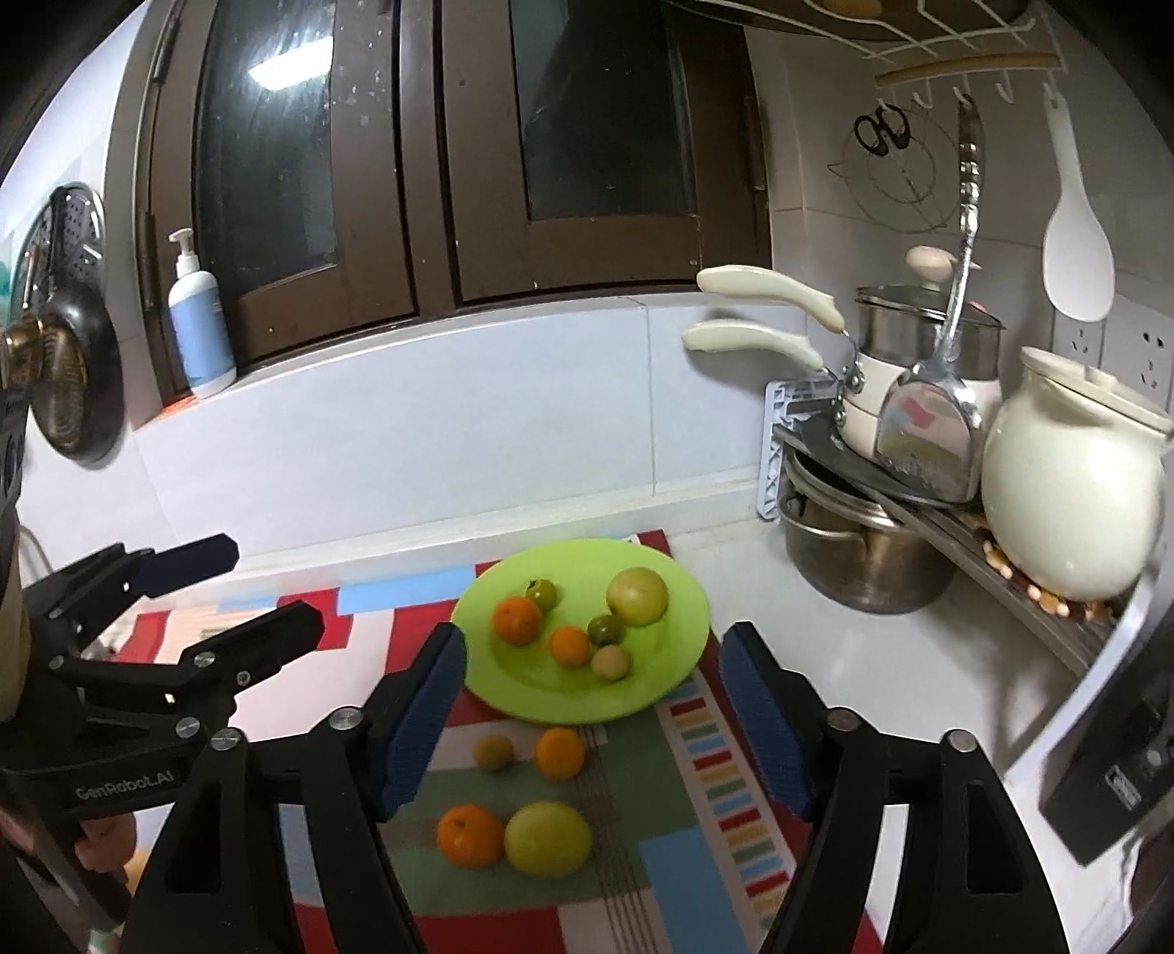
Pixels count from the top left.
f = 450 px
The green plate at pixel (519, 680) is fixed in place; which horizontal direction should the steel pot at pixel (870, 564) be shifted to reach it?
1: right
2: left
2
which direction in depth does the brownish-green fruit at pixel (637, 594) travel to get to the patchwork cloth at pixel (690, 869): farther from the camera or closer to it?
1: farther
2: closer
2
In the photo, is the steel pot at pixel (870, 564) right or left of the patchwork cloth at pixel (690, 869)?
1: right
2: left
1
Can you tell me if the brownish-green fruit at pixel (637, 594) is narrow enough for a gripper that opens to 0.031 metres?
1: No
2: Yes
1
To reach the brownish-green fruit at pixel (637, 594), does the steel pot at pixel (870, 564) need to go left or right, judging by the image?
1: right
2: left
2
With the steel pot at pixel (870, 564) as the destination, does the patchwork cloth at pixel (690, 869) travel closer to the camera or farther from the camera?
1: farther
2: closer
1
